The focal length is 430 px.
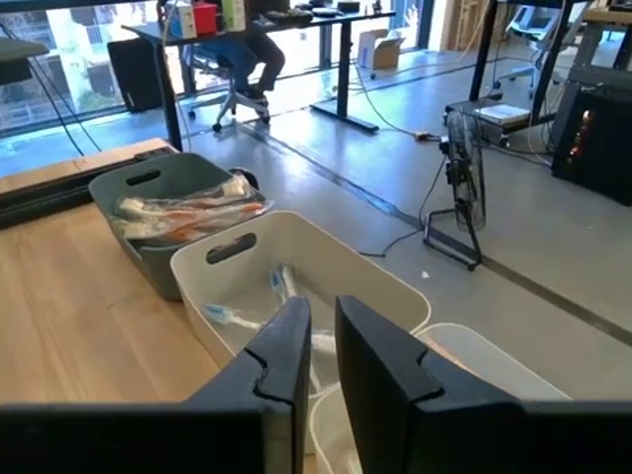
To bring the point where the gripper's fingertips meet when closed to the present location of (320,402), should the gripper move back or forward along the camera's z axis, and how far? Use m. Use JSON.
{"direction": "forward", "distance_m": 0.136}

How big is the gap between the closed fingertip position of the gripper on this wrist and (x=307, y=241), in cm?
31.5

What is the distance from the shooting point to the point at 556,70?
317.3cm

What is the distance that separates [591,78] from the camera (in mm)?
2430

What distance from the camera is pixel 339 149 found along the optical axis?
289.2cm

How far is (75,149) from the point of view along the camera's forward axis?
9.200 feet

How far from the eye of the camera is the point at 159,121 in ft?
10.636

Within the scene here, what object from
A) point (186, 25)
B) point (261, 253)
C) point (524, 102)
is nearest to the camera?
point (261, 253)

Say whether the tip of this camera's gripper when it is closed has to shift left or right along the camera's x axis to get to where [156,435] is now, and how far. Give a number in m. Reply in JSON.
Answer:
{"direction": "left", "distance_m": 0.016}

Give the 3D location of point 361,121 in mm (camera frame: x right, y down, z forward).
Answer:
(332, -861, 3211)

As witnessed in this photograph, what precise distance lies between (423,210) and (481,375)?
2.012 meters

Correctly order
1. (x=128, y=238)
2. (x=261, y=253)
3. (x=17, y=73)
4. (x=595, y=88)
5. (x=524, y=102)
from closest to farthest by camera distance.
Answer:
(x=261, y=253) → (x=128, y=238) → (x=17, y=73) → (x=595, y=88) → (x=524, y=102)

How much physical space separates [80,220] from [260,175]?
202.5 centimetres

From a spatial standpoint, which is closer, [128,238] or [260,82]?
[128,238]

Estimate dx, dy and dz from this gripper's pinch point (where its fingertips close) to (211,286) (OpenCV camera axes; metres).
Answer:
(-0.104, 0.029, 0.295)

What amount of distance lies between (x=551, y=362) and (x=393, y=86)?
10.580 ft

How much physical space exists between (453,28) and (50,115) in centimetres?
429.0

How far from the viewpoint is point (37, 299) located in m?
0.427

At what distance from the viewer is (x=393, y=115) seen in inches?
133.34

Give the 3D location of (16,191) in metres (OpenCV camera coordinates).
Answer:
(-0.434, -0.066, 0.583)

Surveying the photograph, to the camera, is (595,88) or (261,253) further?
(595,88)

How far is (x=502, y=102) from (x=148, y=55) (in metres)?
2.716

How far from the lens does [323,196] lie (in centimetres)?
234.4

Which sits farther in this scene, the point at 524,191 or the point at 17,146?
the point at 17,146

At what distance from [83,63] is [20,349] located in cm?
347.6

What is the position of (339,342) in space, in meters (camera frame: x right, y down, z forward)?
(0.005, 0.024, 0.096)

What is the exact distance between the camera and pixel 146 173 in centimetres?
53.7
